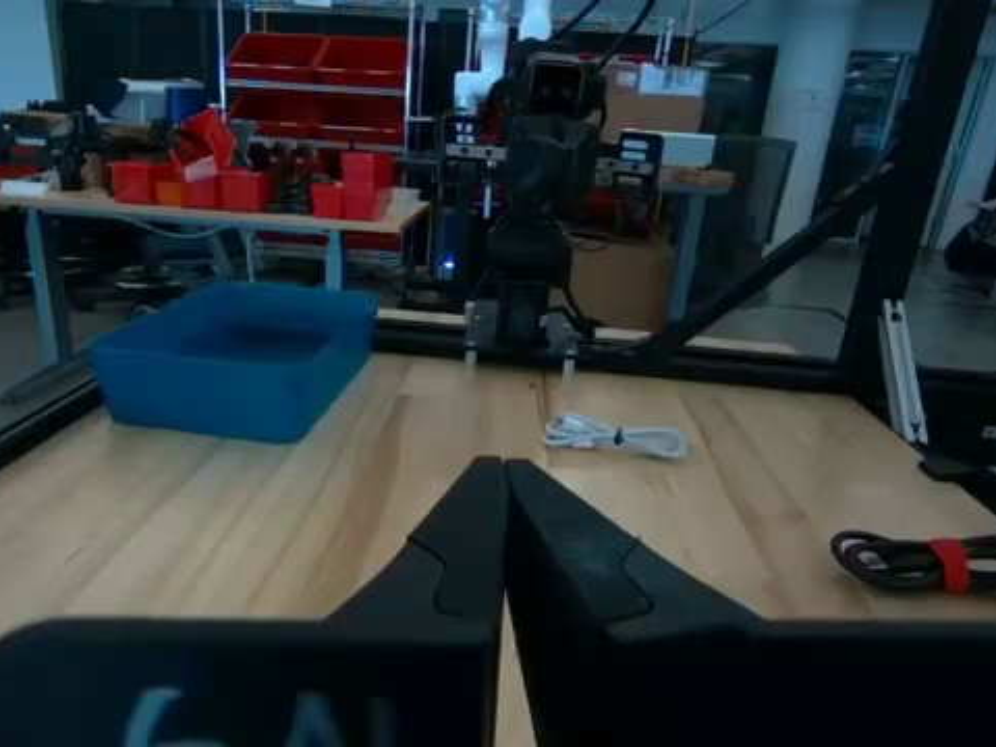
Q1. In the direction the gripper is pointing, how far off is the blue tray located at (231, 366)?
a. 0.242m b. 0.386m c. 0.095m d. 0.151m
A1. b.

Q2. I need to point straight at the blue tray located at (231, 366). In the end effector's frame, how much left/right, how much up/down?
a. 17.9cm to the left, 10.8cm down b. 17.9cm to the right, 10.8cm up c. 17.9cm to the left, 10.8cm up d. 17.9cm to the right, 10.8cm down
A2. a.

